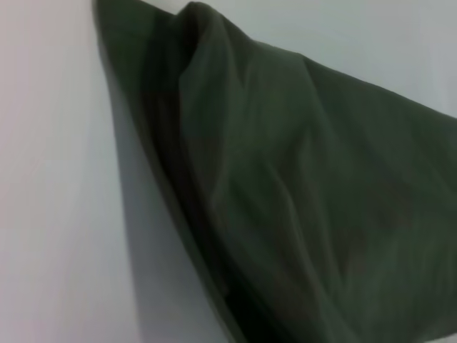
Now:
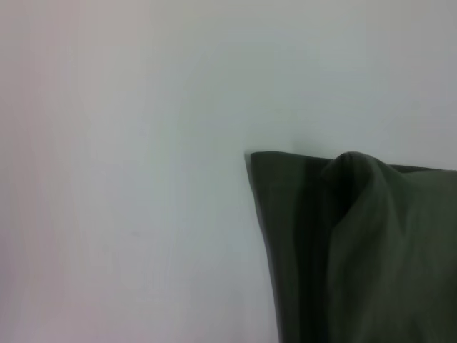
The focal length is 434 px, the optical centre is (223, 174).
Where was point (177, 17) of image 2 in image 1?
out of view
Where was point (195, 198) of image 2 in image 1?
[23, 41]
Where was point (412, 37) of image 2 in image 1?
out of view
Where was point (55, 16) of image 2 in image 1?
out of view
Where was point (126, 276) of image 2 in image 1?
out of view
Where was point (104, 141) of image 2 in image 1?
out of view
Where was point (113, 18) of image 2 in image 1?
out of view
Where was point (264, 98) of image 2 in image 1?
out of view
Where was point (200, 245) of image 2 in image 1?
[27, 90]
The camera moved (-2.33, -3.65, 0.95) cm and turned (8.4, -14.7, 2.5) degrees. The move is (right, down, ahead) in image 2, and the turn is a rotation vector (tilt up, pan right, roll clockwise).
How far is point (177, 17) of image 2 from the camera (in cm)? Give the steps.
Same point in image 1: out of view, so can't triangulate
Depth: about 23.7 cm
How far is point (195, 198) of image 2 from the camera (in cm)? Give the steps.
Same point in image 1: (23, 41)
Lens distortion: small
With the camera's turn undone = (23, 41) rotated by (-8.4, 14.7, -2.5) degrees = (147, 121)
Parallax in y = 121 - 198 = -77 px
Pixels from centre = 121 - 174 = -53 px
Depth = (focal length * move down - pixels from centre * move ahead) / parallax = (434 * (-3.65) - (-53) * 0.95) / (-77) = (-1584.1 - (-50.35)) / (-77) = -1533.75 / (-77) = 19.9 cm
